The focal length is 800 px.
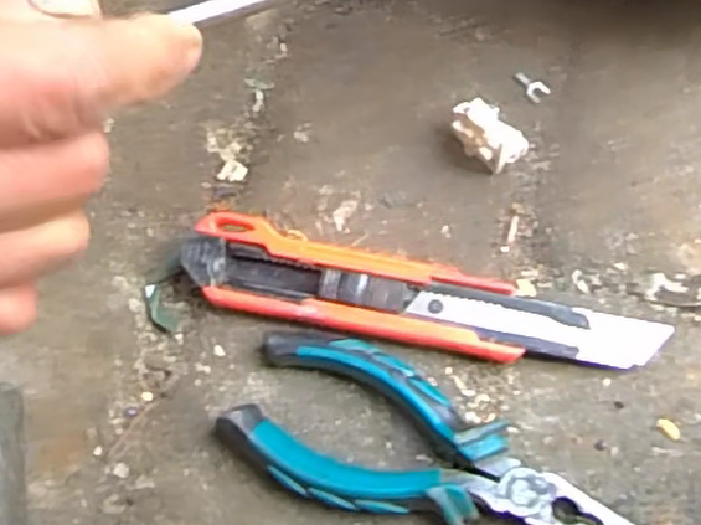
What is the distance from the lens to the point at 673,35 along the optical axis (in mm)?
358

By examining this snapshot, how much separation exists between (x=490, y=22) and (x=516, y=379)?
17.1 cm

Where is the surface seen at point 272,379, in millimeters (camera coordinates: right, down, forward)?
(-30, 44, 303)

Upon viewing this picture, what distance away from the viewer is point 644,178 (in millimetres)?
326

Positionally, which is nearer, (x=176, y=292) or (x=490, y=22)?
(x=176, y=292)

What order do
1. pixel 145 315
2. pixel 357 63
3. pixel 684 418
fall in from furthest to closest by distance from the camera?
pixel 357 63
pixel 145 315
pixel 684 418

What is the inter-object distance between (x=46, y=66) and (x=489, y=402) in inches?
7.72

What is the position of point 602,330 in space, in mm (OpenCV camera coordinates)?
(93, 25, 290)

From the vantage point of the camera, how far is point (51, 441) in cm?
30.0

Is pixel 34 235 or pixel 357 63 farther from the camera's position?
pixel 357 63

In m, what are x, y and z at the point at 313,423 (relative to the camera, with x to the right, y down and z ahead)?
(-0.014, 0.060, 0.296)

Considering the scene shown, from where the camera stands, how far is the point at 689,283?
0.999 feet

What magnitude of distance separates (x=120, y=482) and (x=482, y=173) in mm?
186

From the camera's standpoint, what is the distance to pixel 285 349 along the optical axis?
29.2 centimetres

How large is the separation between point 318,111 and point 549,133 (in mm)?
101

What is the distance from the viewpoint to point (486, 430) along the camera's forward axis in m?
0.272

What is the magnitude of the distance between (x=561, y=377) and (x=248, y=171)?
15.4 cm

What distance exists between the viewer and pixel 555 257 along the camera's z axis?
0.316 m

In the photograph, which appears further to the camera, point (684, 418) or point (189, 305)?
point (189, 305)

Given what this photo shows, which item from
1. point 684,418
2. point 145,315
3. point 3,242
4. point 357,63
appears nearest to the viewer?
point 3,242

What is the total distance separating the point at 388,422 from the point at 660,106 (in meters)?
0.182

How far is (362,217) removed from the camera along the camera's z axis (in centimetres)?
32.8

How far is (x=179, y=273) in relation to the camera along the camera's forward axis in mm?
323
